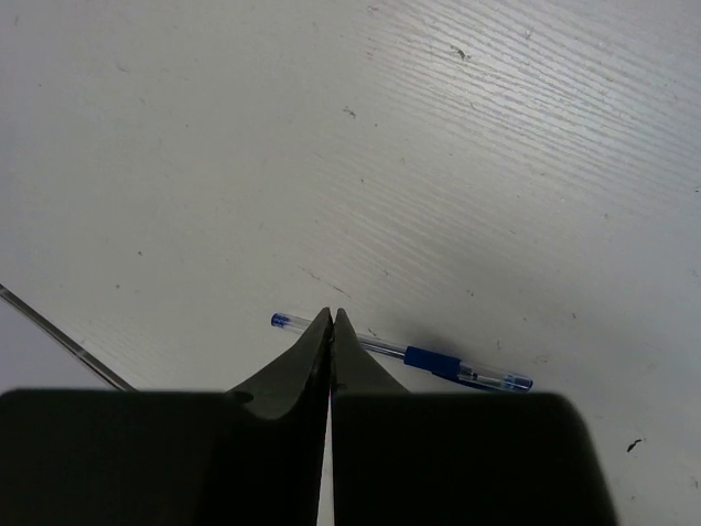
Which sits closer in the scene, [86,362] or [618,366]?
[618,366]

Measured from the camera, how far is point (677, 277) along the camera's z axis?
0.630 feet

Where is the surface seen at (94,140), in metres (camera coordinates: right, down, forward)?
(-0.179, -0.085, 0.299)

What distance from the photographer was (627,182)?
0.194 metres

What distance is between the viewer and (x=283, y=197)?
0.255 metres

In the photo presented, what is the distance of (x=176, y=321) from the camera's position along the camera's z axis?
0.978ft

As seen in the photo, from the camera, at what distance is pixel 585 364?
0.210 m

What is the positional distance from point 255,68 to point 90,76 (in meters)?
0.129

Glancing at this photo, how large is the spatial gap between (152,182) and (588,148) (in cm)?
25.7

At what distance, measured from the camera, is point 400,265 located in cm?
23.6

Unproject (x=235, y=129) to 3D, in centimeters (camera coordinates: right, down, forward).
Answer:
(-6.9, -8.0, 25.9)

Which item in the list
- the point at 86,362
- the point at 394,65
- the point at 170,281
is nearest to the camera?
the point at 394,65

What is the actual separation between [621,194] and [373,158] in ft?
0.394

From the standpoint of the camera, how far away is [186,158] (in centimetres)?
27.5

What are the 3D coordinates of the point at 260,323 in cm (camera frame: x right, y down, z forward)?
(-5.7, 3.9, 27.4)

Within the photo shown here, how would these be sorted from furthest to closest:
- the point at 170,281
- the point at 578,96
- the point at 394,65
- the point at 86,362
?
the point at 86,362 > the point at 170,281 > the point at 394,65 > the point at 578,96

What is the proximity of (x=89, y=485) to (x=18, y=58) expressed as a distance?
15.55 inches

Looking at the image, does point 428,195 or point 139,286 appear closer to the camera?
point 428,195

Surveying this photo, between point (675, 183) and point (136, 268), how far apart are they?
31.9 centimetres

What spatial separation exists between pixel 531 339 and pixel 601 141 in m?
0.099

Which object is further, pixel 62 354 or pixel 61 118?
pixel 62 354

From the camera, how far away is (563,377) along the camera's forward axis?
0.215 m

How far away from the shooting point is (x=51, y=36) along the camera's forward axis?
298 millimetres
